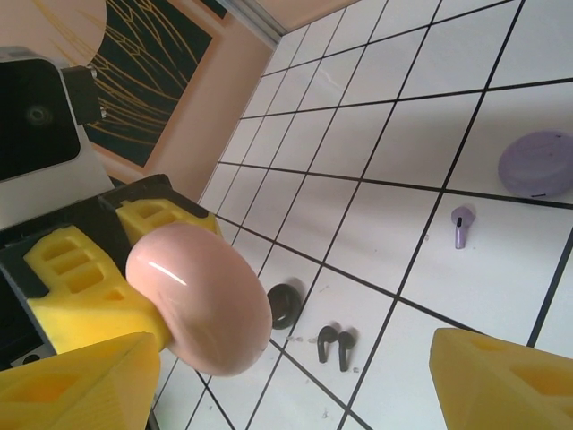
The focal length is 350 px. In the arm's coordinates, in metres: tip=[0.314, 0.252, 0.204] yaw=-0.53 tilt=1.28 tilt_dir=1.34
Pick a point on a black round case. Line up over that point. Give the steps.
Black round case: pixel (284, 306)
Where the gripper would land: below the picture
Offset right in the picture ≈ -0.181 m
Offset up in the picture ≈ 0.134 m
Picture right, in the arm's axes = (cos(yaw), sin(yaw)) = (cos(-0.53), sin(-0.53)) = (0.863, -0.506)
Picture up, in the arm's axes = (-sin(yaw), cos(yaw)) = (0.506, 0.863)
Move = offset right * picture right + offset up * picture up = -0.181 * (0.863, -0.506) + 0.134 * (0.506, 0.863) = (-0.088, 0.207) m
Goal = tip + move = (0.314, 0.252) + (-0.088, 0.207) = (0.226, 0.459) m
Distance to move = sqrt((-0.088)^2 + 0.207^2) = 0.225 m
Lined up to begin with (within 0.02 m)? 0.225 >= 0.02, so no
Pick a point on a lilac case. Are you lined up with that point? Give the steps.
Lilac case: pixel (537, 164)
Where the gripper would land: below the picture
Offset right in the picture ≈ 0.070 m
Offset up in the picture ≈ 0.145 m
Picture right, in the arm's axes = (cos(yaw), sin(yaw)) = (cos(-0.53), sin(-0.53)) = (0.863, -0.506)
Picture up, in the arm's axes = (-sin(yaw), cos(yaw)) = (0.506, 0.863)
Move = offset right * picture right + offset up * picture up = 0.070 * (0.863, -0.506) + 0.145 * (0.506, 0.863) = (0.134, 0.090) m
Goal = tip + move = (0.314, 0.252) + (0.134, 0.090) = (0.448, 0.342) m
Distance to move = sqrt(0.134^2 + 0.090^2) = 0.161 m
Lined up (within 0.02 m)? 0.161 >= 0.02, so no
